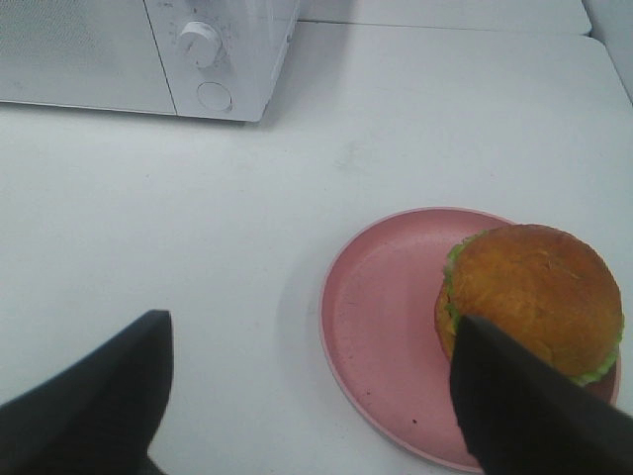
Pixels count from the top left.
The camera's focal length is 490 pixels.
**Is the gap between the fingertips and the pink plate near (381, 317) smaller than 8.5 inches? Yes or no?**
no

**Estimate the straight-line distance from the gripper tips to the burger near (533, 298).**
7.2 inches

